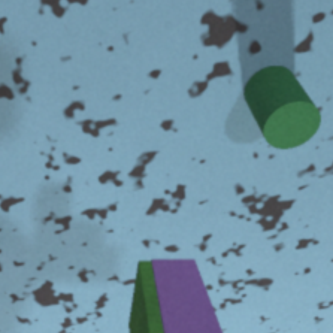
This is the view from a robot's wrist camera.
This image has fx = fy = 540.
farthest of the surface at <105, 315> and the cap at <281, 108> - The surface at <105, 315>
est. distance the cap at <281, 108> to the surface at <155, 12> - 4.4 cm
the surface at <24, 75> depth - 16.4 cm
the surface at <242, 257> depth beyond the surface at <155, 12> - 6.6 cm
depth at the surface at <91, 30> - 16.0 cm
